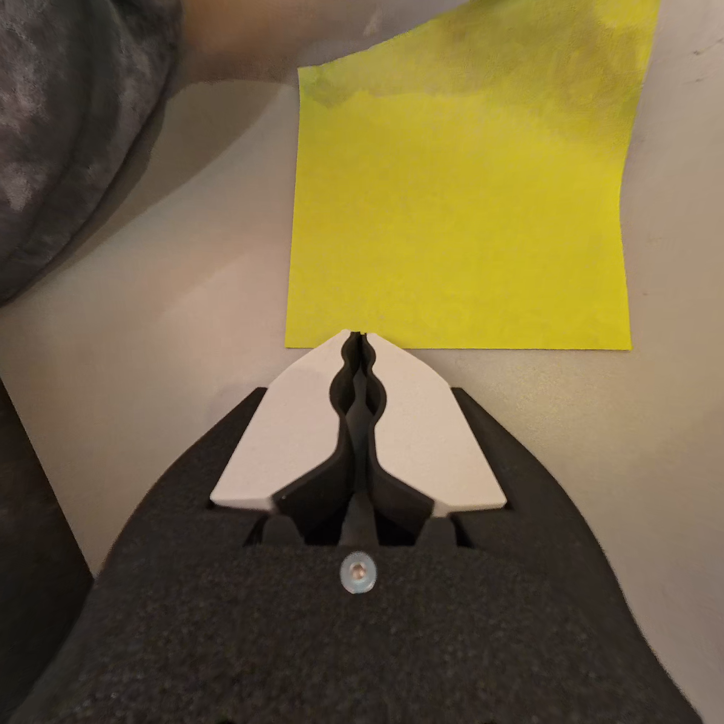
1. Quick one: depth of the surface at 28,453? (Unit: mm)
170 millimetres.
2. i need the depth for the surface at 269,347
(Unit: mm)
153 millimetres.
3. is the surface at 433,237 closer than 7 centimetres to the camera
No.
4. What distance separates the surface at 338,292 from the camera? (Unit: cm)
15.2 centimetres.
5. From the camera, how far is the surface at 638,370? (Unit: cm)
12.7 centimetres.
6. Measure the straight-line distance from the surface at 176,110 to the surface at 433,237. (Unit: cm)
17.3 centimetres.
